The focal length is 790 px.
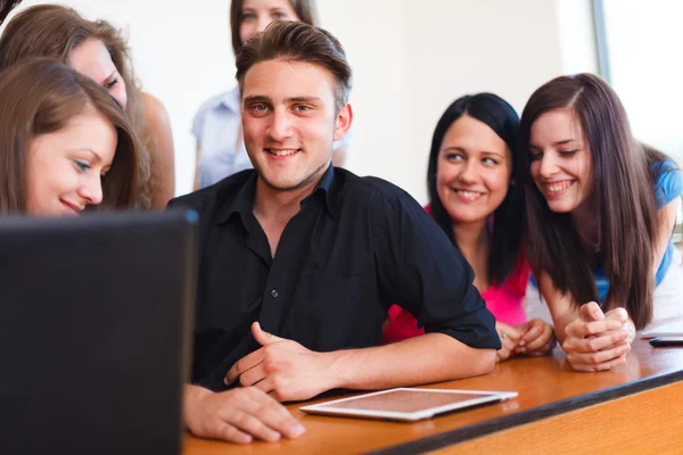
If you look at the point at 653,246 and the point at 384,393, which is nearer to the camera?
the point at 384,393

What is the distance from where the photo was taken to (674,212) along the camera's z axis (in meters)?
2.16

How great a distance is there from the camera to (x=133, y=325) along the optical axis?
52 cm

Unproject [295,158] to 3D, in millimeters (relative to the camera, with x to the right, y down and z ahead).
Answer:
(-93, -138, 1597)

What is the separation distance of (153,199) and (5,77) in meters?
0.61

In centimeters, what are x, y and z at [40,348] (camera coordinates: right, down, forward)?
(-19, 8, 50)

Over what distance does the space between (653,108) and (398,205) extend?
2.69 metres

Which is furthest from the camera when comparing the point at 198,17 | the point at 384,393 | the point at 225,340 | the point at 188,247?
the point at 198,17

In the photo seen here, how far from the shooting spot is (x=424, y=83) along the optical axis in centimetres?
473

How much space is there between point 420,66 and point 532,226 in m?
2.86

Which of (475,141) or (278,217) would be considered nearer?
(278,217)

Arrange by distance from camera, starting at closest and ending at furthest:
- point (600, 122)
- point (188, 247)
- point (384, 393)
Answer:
point (188, 247) → point (384, 393) → point (600, 122)

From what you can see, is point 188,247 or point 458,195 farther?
point 458,195

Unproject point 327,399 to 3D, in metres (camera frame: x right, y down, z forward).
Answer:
(-0.02, 0.28, 1.29)

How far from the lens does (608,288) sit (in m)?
2.03

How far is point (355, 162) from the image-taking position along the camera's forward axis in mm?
4523

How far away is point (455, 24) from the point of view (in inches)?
178

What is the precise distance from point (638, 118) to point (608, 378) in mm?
2883

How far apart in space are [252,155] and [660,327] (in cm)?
114

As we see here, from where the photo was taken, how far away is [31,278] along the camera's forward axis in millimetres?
487

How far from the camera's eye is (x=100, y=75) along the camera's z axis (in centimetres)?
197

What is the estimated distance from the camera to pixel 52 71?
1610 mm

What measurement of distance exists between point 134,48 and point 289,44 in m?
2.10
